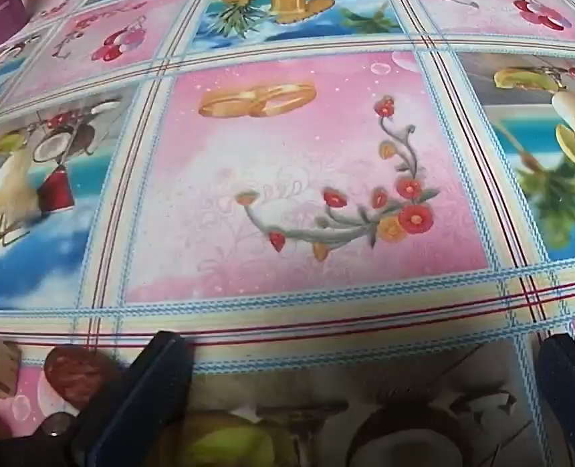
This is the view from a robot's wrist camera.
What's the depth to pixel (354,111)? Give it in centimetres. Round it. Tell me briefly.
The camera sees pixel (354,111) at a depth of 17 centimetres.
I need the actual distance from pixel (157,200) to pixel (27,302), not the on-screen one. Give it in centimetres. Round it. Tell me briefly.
The actual distance between pixel (157,200) and pixel (27,302) is close to 7 centimetres.
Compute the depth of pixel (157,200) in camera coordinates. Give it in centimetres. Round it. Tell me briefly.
From the viewpoint of this photo, pixel (157,200) is 16 centimetres away.
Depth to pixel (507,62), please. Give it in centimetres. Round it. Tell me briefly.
In camera coordinates, pixel (507,62) has a depth of 18 centimetres.
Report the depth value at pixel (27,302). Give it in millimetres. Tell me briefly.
Relative to the camera, pixel (27,302) sits at a depth of 137 millimetres.
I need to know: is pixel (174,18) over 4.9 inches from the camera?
yes
